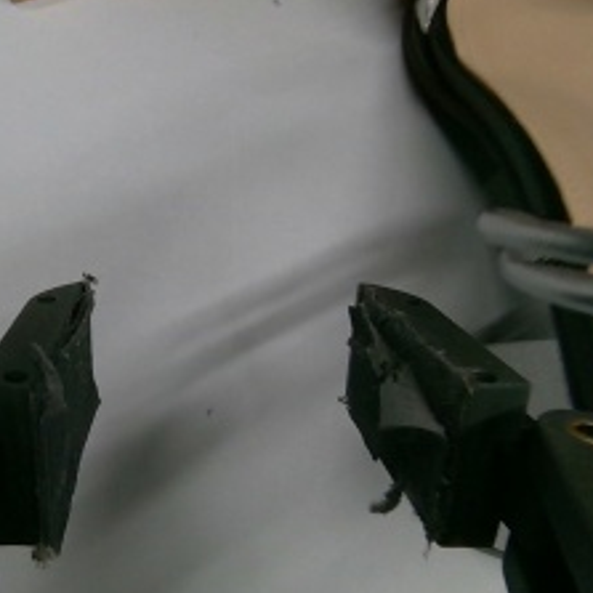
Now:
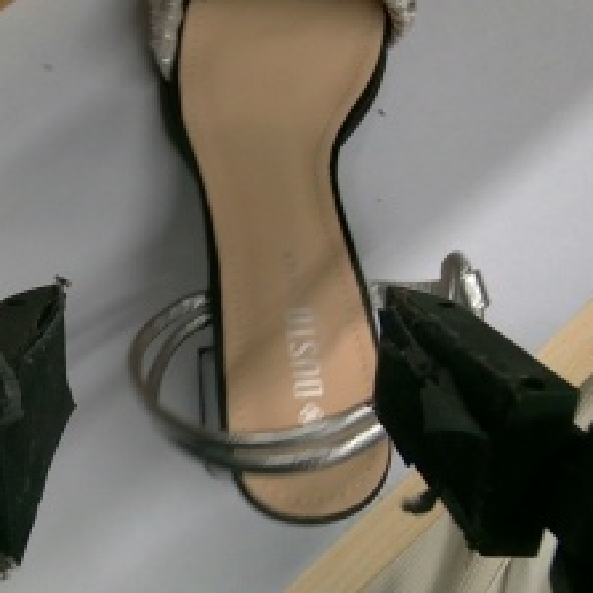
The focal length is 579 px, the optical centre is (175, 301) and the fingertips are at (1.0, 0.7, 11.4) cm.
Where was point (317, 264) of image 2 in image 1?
out of view
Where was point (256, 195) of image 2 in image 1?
[575, 134]
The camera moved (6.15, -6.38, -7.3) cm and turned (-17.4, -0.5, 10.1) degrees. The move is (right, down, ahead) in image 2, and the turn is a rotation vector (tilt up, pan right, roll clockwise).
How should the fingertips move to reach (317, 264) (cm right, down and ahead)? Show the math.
In image 1: out of view, so can't triangulate
Estimated depth ~ 18.5 cm
Right of the camera = (x - centre x) * depth / focal length = (317 - 175) * 18.5 / 579 = 4.5 cm
Down from the camera = (y - centre y) * depth / focal length = (264 - 301) * 18.5 / 579 = -1.2 cm
From the fingertips = (right, down, depth) - fingertips = (4.5, -1.2, 18.5) - (1.0, 0.7, 11.4) = (3.5, -1.9, 7.1) cm
Between the fingers? no
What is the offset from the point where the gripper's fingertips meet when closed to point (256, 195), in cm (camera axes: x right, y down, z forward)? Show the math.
In image 1: (575, 134)
Lens distortion: small
Corrected for the turn = (575, 134) rotated by (17.4, 0.5, -10.1) degrees = (595, -170)
Parallax in y = -170 - 195 = -365 px
Pixels from centre = -170 - 301 = -471 px
Depth = (focal length * move down - pixels from centre * move ahead) / parallax = (579 * (-6.38) - (-471) * (-7.3)) / (-365) = (-3694.02 - 3438.3) / (-365) = -7132.32 / (-365) = 19.5 cm
Right of the camera = (x - centre x) * depth / focal length = (256 - 175) * 19.5 / 579 = 2.7 cm
Down from the camera = (y - centre y) * depth / focal length = (195 - 301) * 19.5 / 579 = -3.6 cm
From the fingertips = (right, down, depth) - fingertips = (2.7, -3.6, 19.5) - (1.0, 0.7, 11.4) = (1.7, -4.3, 8.1) cm
Between the fingers? no
